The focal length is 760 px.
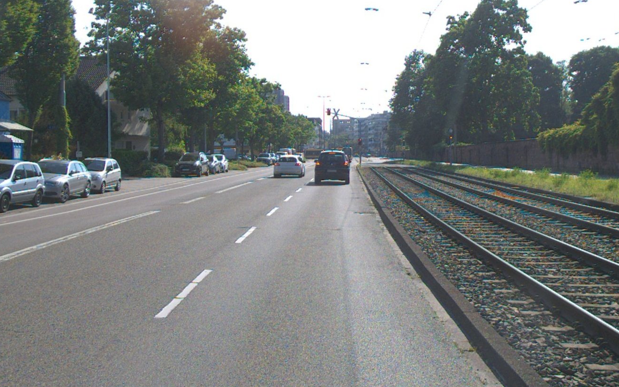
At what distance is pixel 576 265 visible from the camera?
11019 mm

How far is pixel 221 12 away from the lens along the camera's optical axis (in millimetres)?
57415

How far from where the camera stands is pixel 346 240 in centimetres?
1430

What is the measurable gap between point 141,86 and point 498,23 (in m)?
37.2

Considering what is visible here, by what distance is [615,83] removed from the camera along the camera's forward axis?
126 feet

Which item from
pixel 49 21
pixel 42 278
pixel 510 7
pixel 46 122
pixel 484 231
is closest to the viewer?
pixel 42 278

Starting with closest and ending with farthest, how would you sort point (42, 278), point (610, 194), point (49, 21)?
point (42, 278)
point (610, 194)
point (49, 21)

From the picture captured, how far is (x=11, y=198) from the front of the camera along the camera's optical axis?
24.6m

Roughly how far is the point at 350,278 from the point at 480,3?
71.5 m

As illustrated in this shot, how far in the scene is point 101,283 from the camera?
9132 millimetres

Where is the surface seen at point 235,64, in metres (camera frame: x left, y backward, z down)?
(6.51, -66.79, -10.81)

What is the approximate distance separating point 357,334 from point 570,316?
221 cm

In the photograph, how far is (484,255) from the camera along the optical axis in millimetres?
11630

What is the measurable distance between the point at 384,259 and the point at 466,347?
16.6 feet

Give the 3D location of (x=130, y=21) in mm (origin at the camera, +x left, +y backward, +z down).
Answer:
(13157, -55897, -12006)

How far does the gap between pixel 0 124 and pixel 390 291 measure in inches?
1196

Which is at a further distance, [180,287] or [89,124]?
[89,124]

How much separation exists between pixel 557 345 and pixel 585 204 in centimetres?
1577

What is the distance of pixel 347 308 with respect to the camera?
7.79 m

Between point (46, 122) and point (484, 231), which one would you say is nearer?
point (484, 231)

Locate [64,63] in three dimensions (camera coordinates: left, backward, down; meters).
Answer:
(12.67, -39.59, -6.44)

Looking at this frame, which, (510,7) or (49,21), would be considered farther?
(510,7)

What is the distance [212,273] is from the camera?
10003 mm
